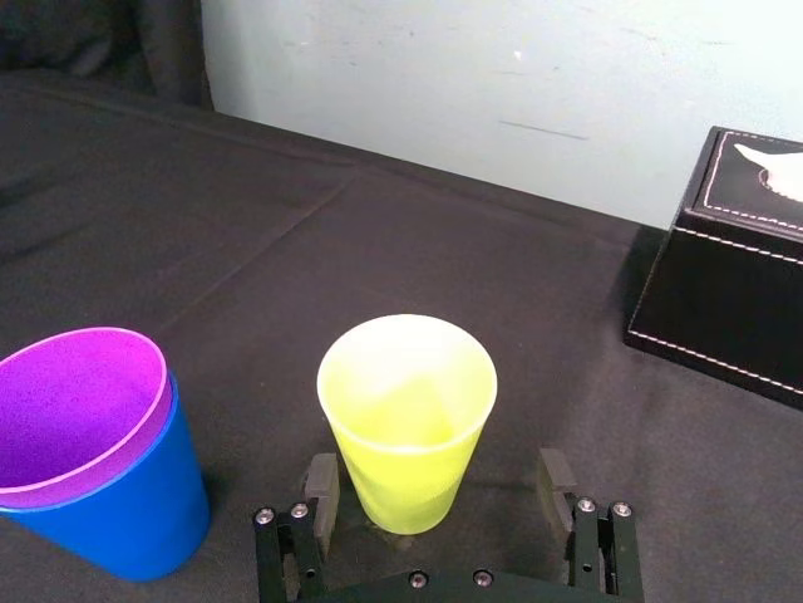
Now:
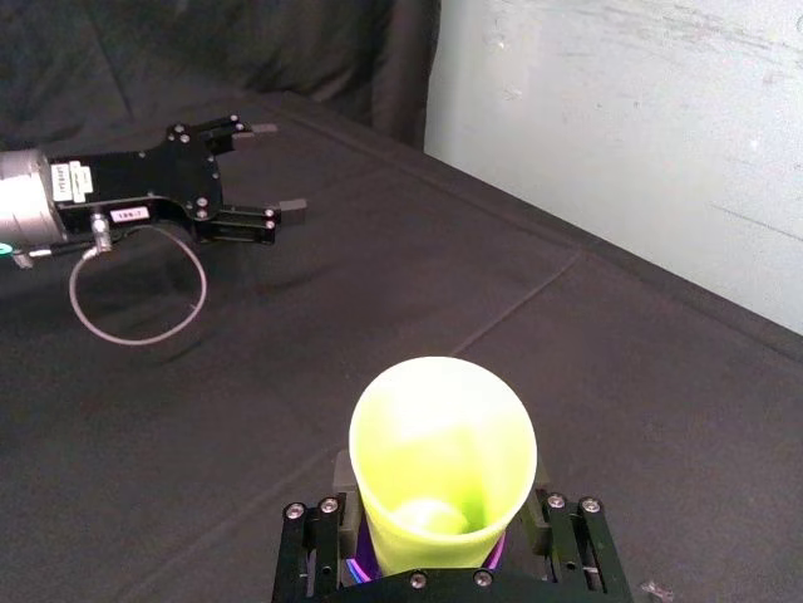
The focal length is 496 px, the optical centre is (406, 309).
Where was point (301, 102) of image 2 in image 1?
[57, 77]
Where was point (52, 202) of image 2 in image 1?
out of view
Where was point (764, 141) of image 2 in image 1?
[524, 49]
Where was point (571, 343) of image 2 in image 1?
[347, 249]
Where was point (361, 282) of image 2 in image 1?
[117, 235]
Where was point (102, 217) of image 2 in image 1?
out of view
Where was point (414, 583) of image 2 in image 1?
on the gripper
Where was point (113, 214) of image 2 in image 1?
out of view
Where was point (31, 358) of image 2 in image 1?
out of view
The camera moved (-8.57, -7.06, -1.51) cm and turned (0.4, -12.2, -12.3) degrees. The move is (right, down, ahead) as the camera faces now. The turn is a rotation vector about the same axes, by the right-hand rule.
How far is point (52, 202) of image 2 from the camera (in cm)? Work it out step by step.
Match in image 1: out of view, so can't triangulate
Estimated depth ≈ 29.4 cm
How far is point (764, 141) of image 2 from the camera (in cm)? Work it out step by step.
Match in image 1: (524, 49)
Lens distortion: small
With the camera's turn undone = (524, 49) rotated by (-0.4, 12.2, 12.3) degrees = (701, 76)
Parallax in y = 76 - 141 = -65 px
Pixels from centre = 76 - 309 = -233 px
Depth = (focal length × move down - pixels from centre × move ahead) / parallax = (496 × (-7.06) - (-233) × (-1.51)) / (-65) = (-3501.76 - 351.83) / (-65) = -3853.59 / (-65) = 59.3 cm
